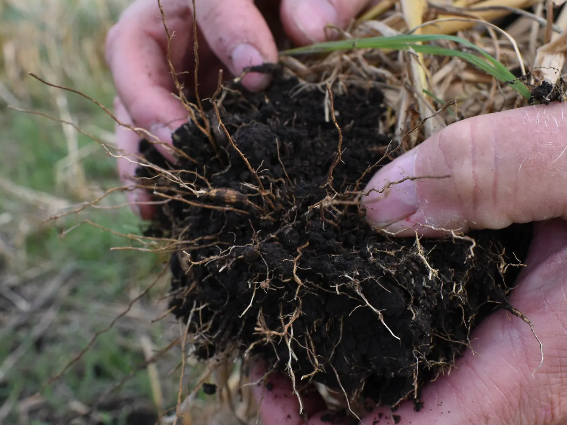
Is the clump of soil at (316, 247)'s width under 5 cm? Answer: No
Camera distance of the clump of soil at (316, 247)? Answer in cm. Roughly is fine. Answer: 21 cm
